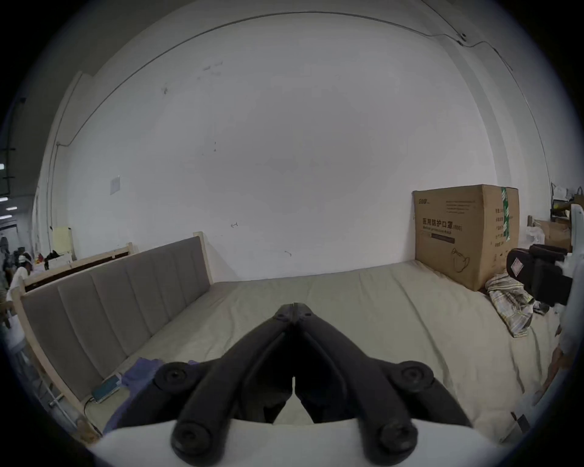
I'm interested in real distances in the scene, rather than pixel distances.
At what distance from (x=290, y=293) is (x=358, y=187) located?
2.509 ft

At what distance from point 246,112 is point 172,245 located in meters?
0.981

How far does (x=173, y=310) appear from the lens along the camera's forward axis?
0.685 meters

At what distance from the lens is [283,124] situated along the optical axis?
0.990 metres

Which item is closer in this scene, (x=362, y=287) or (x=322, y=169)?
(x=362, y=287)

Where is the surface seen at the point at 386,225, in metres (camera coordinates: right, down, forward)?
(0.635, -0.060, 1.056)

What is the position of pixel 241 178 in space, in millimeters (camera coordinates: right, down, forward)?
(-329, -365, 1051)

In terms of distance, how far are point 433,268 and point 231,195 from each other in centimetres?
138.6

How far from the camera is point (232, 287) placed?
1.035 m

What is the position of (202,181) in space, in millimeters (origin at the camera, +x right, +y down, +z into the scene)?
(-621, -363, 1061)

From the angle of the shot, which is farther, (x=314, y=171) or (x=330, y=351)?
(x=314, y=171)

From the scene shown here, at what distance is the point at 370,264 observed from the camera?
109.7cm

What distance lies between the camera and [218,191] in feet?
3.504

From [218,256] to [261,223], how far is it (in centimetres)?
39.2

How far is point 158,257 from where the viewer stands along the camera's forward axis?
0.661m

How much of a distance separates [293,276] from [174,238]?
94.3 cm

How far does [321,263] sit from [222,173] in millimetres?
890

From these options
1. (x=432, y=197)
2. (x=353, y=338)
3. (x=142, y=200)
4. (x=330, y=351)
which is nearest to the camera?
(x=330, y=351)

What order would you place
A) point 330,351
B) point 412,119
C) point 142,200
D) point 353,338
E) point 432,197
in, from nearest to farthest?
point 330,351, point 353,338, point 432,197, point 412,119, point 142,200

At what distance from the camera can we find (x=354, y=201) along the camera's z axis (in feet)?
3.431

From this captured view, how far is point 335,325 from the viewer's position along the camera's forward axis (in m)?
0.564

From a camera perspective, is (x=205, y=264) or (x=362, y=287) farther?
(x=205, y=264)

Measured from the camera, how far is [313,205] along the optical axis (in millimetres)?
1061
